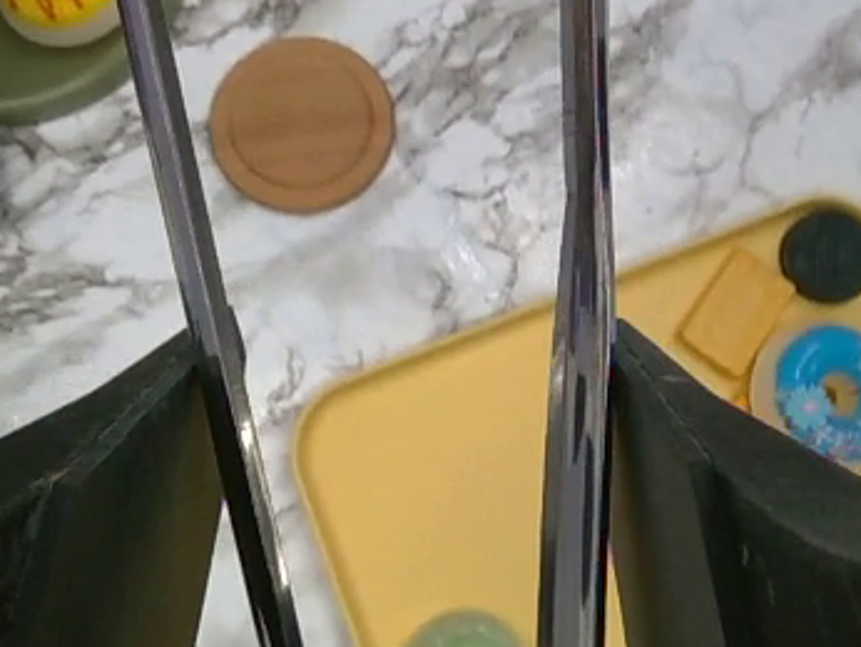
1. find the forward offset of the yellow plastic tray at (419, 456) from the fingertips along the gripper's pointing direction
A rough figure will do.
~12 centimeters.
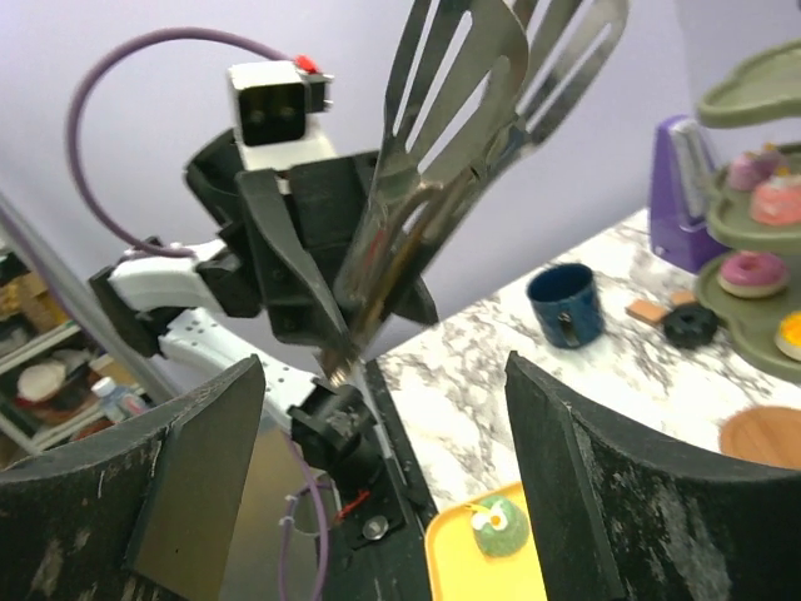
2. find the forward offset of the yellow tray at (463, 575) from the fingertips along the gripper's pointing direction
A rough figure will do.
~2 centimeters.
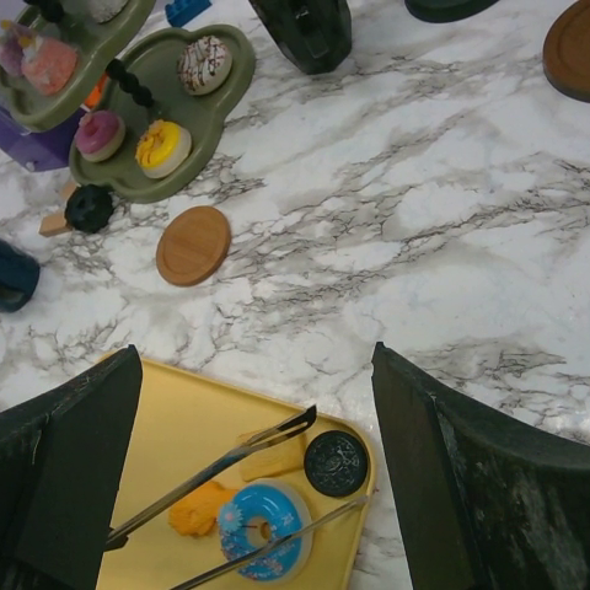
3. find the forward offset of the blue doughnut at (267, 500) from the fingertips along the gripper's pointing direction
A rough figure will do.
~3 centimeters.
